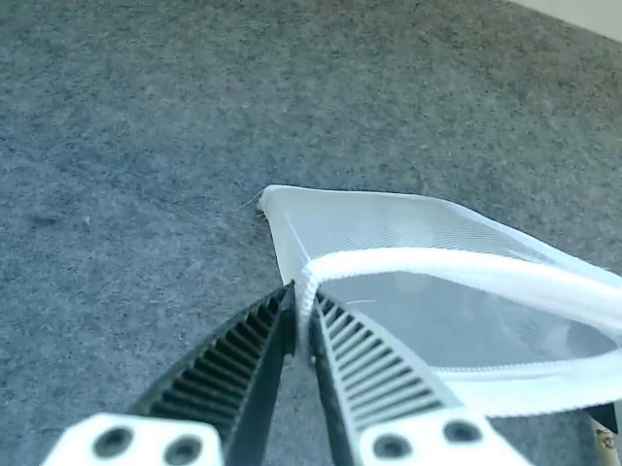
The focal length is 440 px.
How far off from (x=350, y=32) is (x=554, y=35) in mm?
187

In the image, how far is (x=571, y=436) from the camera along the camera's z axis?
291 millimetres

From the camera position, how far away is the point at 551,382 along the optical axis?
5.16 inches

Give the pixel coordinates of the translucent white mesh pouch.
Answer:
(437,292)

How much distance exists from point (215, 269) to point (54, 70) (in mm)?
196

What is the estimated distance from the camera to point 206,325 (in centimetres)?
28.5

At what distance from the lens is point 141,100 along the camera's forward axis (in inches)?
12.95

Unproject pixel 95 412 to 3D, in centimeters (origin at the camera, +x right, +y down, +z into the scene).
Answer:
(-12.9, 10.6, 26.3)

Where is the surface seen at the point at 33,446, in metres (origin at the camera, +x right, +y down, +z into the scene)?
(-0.161, 0.123, 0.253)

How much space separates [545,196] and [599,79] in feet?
0.44

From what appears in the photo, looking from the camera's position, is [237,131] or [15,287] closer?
[15,287]

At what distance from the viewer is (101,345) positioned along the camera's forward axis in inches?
10.81

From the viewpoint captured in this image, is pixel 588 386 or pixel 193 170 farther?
pixel 193 170

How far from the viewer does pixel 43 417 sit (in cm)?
25.8

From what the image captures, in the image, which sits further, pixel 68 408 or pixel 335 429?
pixel 68 408

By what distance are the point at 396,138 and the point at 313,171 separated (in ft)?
0.24

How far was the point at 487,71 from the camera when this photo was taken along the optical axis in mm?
374

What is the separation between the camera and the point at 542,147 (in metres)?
0.36
